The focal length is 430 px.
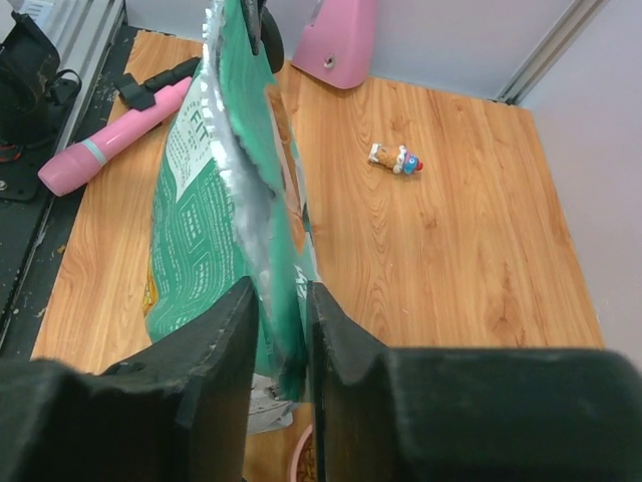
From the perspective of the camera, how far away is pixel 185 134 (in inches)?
11.01

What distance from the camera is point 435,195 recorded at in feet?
2.147

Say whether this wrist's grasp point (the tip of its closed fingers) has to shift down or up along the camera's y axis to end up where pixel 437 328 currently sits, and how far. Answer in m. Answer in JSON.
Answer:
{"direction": "down", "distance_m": 0.093}

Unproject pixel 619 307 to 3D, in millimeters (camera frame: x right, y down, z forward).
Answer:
(400, 90, 595)

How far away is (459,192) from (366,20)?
296 mm

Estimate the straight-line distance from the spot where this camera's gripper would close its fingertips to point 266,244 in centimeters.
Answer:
2.1

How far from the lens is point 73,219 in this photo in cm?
49.5

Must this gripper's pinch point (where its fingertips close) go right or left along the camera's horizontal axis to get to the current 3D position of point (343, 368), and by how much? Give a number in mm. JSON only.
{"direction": "right", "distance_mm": 18}

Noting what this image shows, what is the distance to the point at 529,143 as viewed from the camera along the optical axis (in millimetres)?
774

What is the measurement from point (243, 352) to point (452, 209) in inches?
22.79

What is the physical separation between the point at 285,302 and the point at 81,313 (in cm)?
39.5

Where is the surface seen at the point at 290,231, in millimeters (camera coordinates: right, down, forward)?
(-11, -3, 152)

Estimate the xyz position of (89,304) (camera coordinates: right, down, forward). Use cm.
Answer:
(-24.8, 6.9, 44.8)

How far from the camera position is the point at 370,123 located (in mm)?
693

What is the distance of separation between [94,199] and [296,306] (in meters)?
0.457

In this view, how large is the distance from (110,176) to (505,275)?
54.6cm

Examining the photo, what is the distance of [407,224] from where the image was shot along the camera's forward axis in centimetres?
61.5

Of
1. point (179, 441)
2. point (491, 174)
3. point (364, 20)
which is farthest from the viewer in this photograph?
point (491, 174)

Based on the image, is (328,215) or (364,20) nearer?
(328,215)

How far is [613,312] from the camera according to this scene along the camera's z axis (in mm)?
602

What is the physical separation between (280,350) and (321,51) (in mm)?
633

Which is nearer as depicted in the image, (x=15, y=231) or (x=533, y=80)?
(x=15, y=231)

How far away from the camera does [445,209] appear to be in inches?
25.46

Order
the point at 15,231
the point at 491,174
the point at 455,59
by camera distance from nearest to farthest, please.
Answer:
the point at 15,231 → the point at 491,174 → the point at 455,59

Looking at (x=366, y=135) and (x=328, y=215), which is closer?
(x=328, y=215)

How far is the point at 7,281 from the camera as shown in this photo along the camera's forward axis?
436 mm

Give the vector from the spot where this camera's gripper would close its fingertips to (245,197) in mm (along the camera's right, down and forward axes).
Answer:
(-10, -31, -14)
